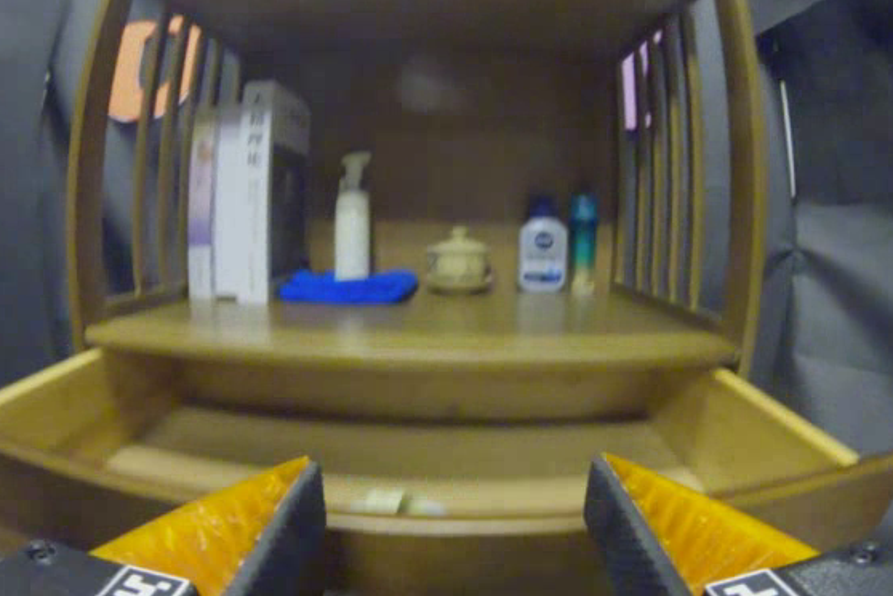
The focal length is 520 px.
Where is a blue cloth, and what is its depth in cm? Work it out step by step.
Location: (348, 287)
Endpoints: (279, 290), (416, 287)
Apparent size = √((416 − 279)² + (290 − 287)²) = 137 px
Physical size ≈ 15.4 cm
Depth = focal length × physical size / apparent size = 520 × 15.4 / 137 = 58.5 cm
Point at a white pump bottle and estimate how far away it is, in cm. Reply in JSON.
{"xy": [352, 221], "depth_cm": 64.5}
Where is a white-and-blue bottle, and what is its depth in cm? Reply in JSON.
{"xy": [541, 247], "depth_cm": 66.0}
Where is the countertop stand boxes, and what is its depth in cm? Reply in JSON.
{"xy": [250, 189], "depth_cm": 51.7}
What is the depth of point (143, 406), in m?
0.393
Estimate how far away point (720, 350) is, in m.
0.358
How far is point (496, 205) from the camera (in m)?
0.693
